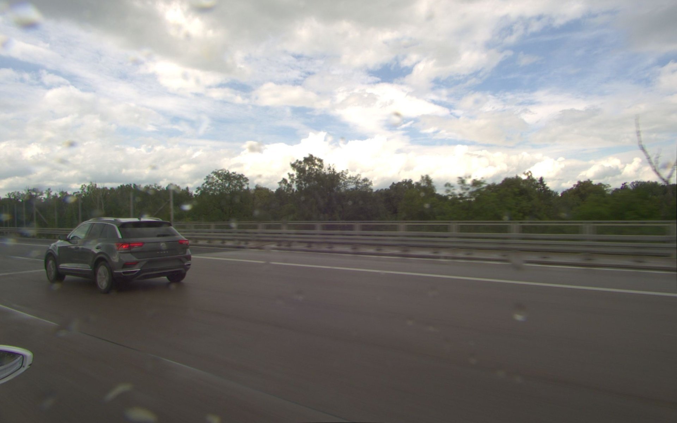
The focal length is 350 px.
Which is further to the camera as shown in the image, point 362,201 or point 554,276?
point 362,201

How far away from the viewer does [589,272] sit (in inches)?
395

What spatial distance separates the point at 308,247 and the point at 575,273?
11553 millimetres

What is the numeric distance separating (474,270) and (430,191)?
46378mm

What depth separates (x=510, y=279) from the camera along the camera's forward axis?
8.73 meters

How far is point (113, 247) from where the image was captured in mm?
7138

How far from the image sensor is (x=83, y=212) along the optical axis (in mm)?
36680

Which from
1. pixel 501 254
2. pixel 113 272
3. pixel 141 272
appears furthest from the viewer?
pixel 501 254

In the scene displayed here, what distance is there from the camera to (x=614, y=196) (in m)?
30.4

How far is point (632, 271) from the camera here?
10114mm

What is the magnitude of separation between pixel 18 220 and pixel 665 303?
2705 inches

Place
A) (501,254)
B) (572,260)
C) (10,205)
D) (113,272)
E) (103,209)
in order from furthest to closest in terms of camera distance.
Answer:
(10,205)
(103,209)
(501,254)
(572,260)
(113,272)

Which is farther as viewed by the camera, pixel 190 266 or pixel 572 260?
pixel 572 260

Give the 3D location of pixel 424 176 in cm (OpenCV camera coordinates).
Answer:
(1398, -651, 5688)

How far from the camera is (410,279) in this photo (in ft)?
28.8

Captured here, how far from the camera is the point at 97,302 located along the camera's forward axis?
20.5 ft

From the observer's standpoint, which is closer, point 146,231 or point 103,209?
point 146,231

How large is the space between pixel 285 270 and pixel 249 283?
7.04 ft

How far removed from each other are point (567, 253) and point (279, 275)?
1099 centimetres

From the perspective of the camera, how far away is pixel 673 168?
3305 centimetres

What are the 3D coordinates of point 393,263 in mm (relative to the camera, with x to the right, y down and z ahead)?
(1888, 1514, 11961)

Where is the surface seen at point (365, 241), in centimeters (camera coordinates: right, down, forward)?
(124, 107, 1613)

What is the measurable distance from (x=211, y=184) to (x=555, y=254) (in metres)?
70.3
